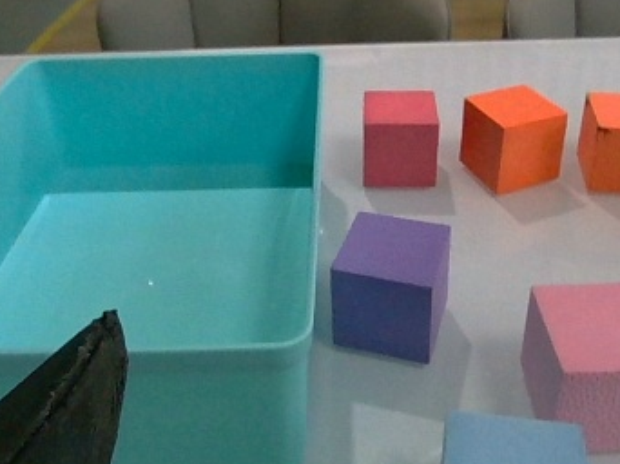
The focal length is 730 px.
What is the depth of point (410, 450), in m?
0.377
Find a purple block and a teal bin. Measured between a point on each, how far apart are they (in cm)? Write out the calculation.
Purple block: pixel (390, 269), depth ≈ 40.4 cm
Teal bin: pixel (144, 187), depth ≈ 59.6 cm
Difference in the image plane ≈ 19.2 cm
Depth difference = 59.6 - 40.4 = 19.2 cm
Total distance = √(difference in the image plane² + depth difference²) = √(19.2² + 19.2²) = 27.2 cm
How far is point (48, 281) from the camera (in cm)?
49.8
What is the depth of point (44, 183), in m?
0.585
